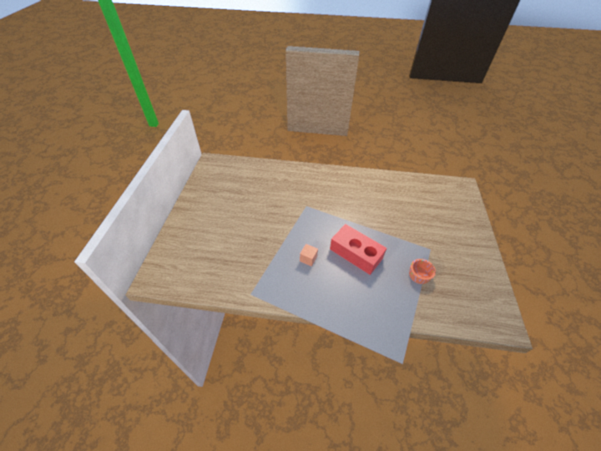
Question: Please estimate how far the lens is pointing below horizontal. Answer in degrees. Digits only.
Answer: 50

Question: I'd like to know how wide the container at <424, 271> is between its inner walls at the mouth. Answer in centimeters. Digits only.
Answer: 5

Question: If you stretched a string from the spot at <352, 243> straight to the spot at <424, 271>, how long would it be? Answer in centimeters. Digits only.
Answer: 18

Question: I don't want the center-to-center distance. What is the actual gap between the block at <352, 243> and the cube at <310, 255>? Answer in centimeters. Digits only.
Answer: 4

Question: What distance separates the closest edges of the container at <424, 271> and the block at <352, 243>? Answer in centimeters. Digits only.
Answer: 6

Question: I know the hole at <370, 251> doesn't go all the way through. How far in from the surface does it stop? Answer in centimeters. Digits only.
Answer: 3

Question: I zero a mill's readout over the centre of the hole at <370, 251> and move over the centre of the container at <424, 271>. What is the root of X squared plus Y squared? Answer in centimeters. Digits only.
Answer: 12

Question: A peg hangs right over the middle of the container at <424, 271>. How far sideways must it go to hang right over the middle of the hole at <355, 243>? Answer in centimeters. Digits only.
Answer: 16

